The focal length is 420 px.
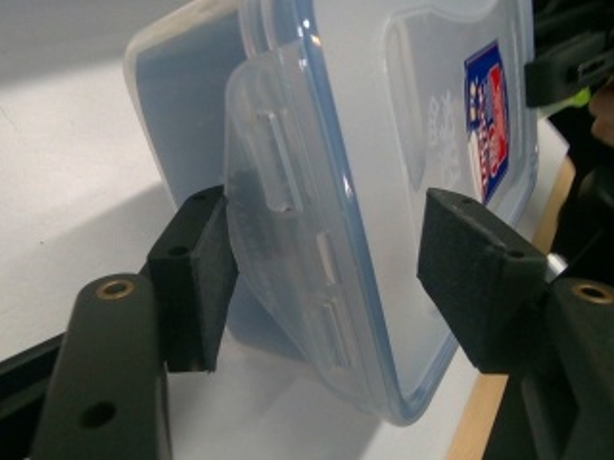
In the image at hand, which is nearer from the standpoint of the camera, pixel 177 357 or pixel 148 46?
pixel 177 357

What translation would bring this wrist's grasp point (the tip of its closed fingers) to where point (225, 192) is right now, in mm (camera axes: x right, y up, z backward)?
(-29, 12, 4)

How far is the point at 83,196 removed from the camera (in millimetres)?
150

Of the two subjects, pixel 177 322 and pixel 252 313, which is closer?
pixel 177 322

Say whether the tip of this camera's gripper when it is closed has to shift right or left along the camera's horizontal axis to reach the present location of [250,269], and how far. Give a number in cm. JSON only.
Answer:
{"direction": "left", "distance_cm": 2.4}

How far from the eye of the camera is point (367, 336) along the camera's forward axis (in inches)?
4.19

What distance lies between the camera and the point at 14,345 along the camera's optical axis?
11.8 cm

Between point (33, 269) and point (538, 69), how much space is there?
22.4 cm

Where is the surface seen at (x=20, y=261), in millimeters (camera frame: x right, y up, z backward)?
(-90, -10, -129)

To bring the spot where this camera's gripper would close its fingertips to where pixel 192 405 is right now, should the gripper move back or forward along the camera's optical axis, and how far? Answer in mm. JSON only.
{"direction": "forward", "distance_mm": 23}

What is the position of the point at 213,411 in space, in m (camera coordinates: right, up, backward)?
(-0.031, -0.060, -0.137)

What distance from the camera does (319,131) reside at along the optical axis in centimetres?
8.8

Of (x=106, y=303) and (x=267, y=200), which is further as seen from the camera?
(x=267, y=200)

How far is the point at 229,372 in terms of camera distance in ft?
0.480

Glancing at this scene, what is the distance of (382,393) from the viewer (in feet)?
0.378

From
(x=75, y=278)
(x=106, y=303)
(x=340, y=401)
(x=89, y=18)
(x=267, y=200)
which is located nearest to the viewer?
(x=106, y=303)

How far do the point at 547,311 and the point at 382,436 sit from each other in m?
0.117

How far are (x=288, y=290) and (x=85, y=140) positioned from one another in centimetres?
10.8

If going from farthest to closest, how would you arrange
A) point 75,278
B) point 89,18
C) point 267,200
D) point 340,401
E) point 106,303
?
point 89,18
point 340,401
point 75,278
point 267,200
point 106,303

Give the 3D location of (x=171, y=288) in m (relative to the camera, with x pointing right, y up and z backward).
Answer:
(-0.025, -0.011, -0.078)

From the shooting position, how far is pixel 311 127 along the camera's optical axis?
8.9 centimetres

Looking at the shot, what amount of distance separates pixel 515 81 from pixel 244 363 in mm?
185

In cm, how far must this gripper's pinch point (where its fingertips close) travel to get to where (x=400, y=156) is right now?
4.3

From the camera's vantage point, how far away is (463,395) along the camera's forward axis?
0.651ft

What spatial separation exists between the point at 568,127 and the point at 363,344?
0.514 m

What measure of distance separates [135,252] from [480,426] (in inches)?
6.78

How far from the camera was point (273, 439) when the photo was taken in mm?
143
